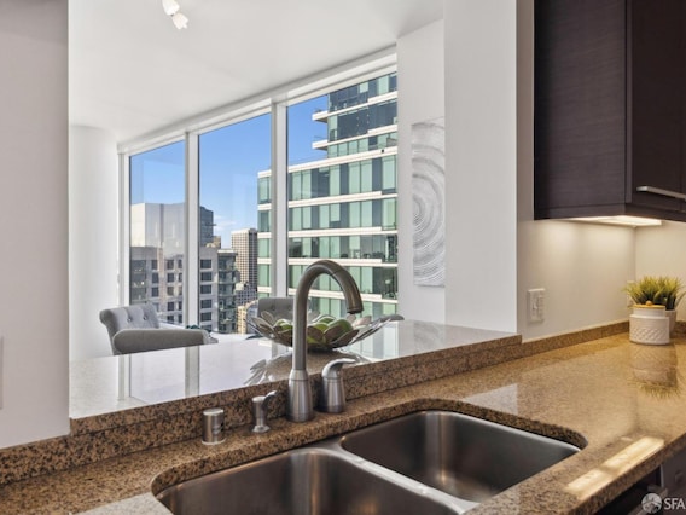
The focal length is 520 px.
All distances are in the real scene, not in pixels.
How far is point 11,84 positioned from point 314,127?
3.78 m

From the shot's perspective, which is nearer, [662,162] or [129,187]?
[662,162]

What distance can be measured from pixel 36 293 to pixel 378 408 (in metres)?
0.75

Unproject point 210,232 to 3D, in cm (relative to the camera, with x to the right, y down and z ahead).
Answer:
(-144, -27, 562)

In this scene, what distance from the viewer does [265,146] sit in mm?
4863

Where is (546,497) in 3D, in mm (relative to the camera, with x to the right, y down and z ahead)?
(307, 362, 786)

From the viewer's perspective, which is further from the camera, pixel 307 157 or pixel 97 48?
pixel 307 157

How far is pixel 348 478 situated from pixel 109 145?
618 cm

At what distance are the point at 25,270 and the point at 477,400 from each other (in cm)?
102

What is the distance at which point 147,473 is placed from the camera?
83 cm

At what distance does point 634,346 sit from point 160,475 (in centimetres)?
188

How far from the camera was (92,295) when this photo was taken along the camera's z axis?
5993mm

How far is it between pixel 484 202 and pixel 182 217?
4628 mm

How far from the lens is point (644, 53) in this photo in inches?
70.2

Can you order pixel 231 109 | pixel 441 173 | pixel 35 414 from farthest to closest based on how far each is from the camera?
pixel 231 109 → pixel 441 173 → pixel 35 414

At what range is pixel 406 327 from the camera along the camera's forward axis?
1.99 metres

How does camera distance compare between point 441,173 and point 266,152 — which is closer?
point 441,173

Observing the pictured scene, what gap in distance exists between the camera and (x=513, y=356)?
1783 mm

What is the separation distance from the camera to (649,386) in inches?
56.3

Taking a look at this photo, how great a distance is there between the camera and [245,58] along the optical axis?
12.8 feet

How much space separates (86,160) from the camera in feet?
19.7

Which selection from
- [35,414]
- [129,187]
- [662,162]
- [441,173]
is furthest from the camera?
[129,187]

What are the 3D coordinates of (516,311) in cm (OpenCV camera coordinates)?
(60, 19, 181)
